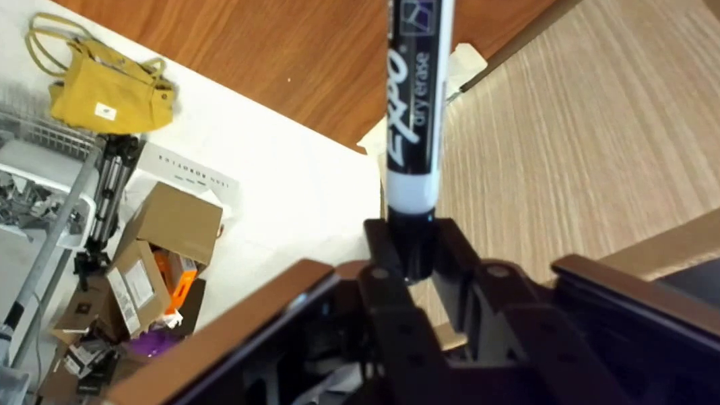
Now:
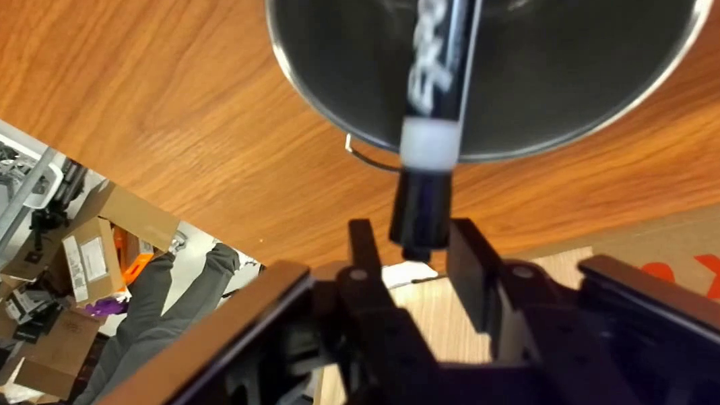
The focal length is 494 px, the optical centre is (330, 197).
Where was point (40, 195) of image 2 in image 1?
[78, 235]
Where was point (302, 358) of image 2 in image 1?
on the gripper
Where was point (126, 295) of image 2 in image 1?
[177, 318]
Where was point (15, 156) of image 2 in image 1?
[48, 197]
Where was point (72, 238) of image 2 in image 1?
[115, 270]
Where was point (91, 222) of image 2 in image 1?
[131, 246]
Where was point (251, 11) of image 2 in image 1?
out of view
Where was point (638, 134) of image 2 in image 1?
out of view
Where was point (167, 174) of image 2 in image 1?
out of view
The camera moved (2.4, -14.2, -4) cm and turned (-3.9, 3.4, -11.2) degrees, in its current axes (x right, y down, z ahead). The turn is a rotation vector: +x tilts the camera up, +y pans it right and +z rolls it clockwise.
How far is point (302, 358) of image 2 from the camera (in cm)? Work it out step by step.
In image 1: it moves with the camera, so can't triangulate
Estimated depth ≈ 10.2 cm
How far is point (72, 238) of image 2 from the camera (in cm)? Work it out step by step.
In image 1: (115, 270)
Lens distortion: small
Corrected for the turn = (115, 270) rotated by (3.9, -3.4, 11.2) degrees = (73, 191)
Shift in y = 191 - 238 = -47 px
Pixels from centre = 191 - 197 = -6 px
Depth = (focal length · move down - pixels from centre · move ahead) / shift = (494 · (-14.2) - (-6) · (-4)) / (-47) = (-7014.8 - 24) / (-47) = -7038.8 / (-47) = 149.8 cm
